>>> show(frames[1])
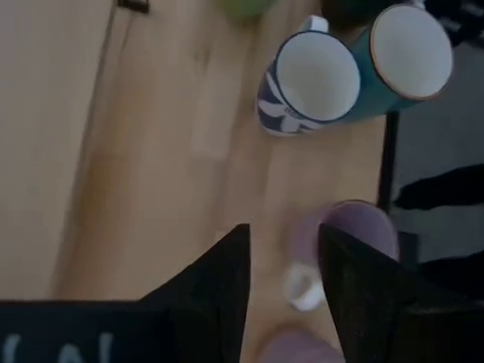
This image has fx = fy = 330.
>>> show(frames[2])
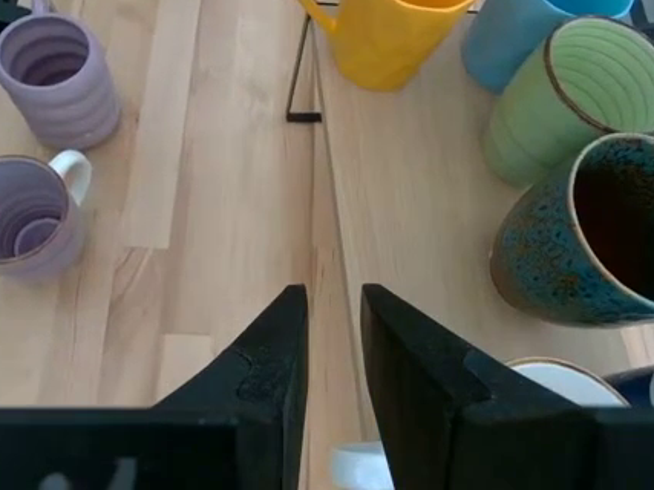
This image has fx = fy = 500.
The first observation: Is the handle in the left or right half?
right

